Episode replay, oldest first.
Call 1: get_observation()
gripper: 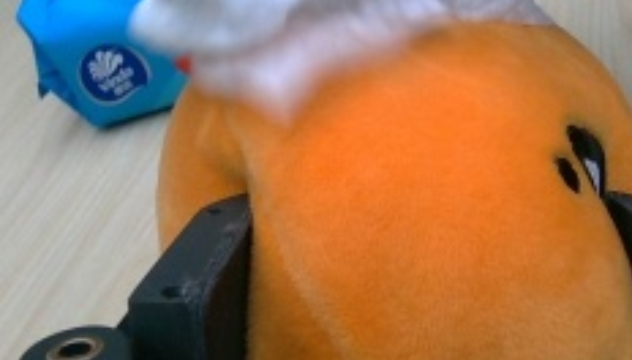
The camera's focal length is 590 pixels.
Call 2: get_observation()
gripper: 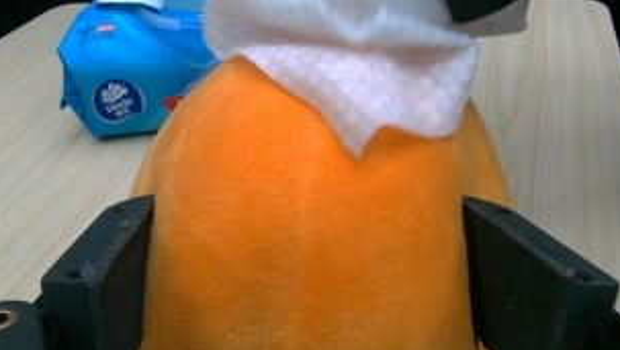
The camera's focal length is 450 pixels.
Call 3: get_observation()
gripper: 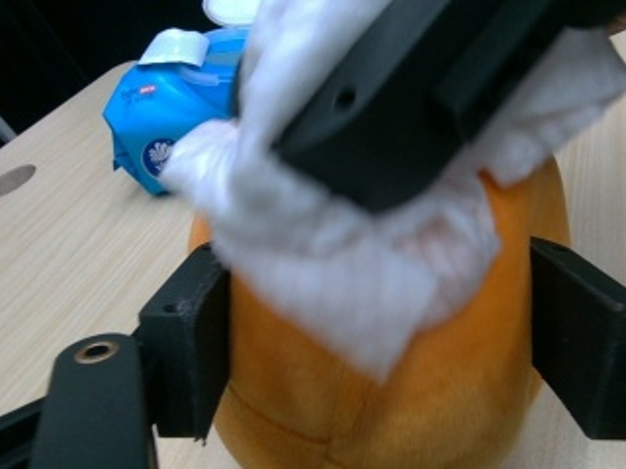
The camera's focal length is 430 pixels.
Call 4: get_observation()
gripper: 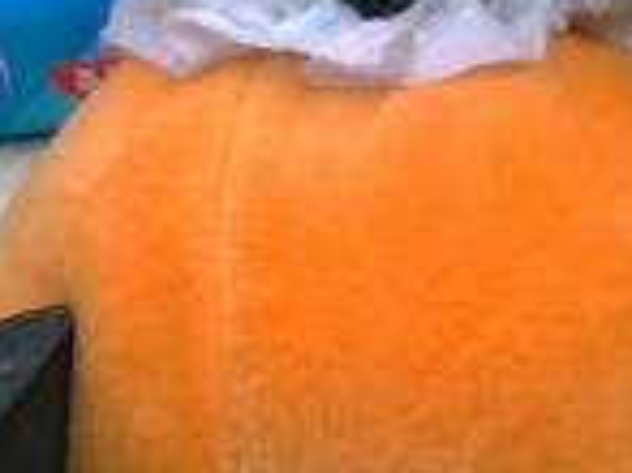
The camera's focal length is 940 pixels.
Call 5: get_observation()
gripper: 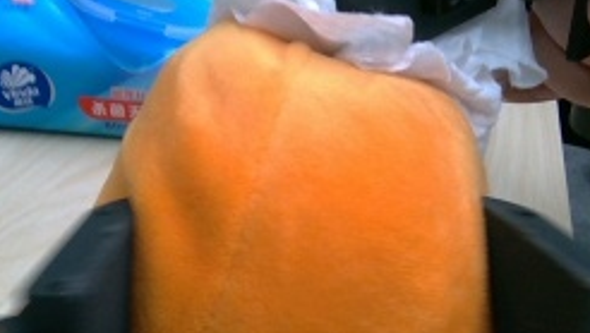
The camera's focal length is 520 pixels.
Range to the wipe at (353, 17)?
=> 104 millimeters
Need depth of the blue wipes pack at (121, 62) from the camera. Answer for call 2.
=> 268 millimeters
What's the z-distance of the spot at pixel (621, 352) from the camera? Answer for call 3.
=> 64 millimeters
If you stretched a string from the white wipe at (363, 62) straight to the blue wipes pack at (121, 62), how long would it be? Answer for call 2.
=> 210 millimeters
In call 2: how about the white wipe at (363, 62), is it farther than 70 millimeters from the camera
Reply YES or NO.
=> YES
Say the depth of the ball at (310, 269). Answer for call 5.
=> 70 millimeters
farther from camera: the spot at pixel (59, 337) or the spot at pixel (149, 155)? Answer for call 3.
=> The spot at pixel (149, 155)
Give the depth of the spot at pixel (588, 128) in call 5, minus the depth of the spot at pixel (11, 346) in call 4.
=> 118 millimeters
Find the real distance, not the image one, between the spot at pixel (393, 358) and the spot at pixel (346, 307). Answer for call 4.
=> 6 millimeters
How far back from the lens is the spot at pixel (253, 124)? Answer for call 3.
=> 54 millimeters
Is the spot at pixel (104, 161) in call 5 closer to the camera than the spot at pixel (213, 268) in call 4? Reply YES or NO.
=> NO
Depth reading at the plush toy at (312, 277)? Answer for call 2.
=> 73 millimeters
